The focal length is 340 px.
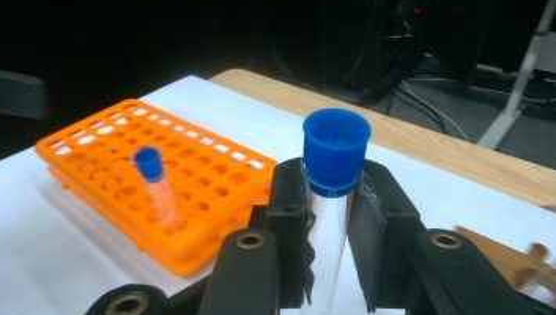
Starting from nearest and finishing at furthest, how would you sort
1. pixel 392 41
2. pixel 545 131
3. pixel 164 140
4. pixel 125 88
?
pixel 164 140 → pixel 125 88 → pixel 545 131 → pixel 392 41

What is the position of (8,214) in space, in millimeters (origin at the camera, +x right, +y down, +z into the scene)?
(-272, 58, 353)

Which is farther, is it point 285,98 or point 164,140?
point 285,98

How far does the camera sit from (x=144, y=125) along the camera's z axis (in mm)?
382

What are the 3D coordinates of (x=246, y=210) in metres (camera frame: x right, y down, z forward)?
(-0.028, 0.047, 0.304)

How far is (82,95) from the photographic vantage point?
3.547 ft

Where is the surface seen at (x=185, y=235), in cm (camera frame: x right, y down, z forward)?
(-6.8, 5.7, 25.0)

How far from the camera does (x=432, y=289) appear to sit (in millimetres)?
58

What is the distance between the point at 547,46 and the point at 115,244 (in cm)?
163.9

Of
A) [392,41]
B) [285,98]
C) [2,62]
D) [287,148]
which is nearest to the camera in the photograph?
[287,148]

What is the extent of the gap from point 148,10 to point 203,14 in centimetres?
24.7

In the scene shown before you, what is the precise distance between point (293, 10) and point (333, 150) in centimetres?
153.6

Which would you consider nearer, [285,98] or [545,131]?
[285,98]

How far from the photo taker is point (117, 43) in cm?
113.5

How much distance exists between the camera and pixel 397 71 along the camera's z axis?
180.5cm

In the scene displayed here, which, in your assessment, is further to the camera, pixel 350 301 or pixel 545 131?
pixel 545 131

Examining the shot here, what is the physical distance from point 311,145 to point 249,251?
25mm

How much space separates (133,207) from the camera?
0.937 feet

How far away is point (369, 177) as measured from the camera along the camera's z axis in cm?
8.6

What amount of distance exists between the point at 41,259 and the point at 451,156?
17.29 inches

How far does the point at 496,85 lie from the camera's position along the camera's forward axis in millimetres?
1777

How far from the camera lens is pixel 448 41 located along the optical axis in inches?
66.97

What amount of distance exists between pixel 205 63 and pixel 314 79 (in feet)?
1.644
